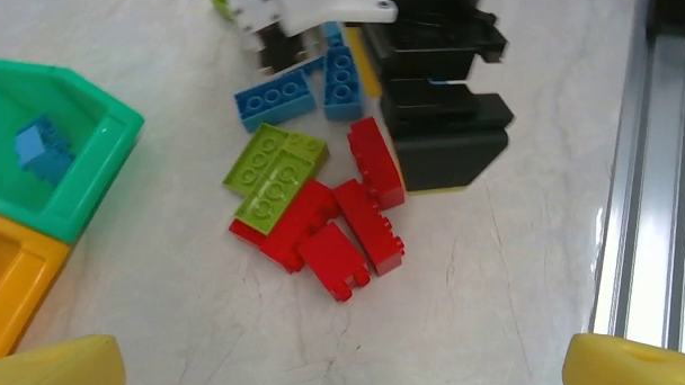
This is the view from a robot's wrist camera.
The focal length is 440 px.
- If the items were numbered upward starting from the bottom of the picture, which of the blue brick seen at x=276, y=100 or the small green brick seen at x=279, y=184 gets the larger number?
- the blue brick
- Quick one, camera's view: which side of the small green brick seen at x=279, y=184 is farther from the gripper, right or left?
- left
